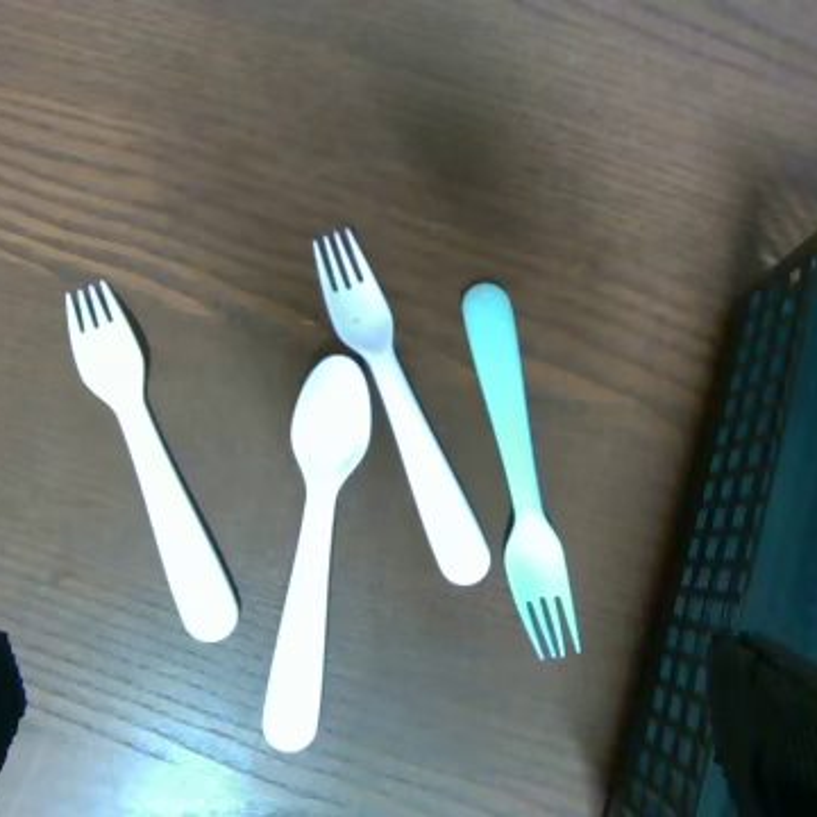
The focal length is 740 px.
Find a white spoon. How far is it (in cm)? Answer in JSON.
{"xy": [332, 409], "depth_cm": 31.1}
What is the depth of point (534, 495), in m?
0.317
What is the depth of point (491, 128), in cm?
34.5
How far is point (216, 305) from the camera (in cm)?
32.2
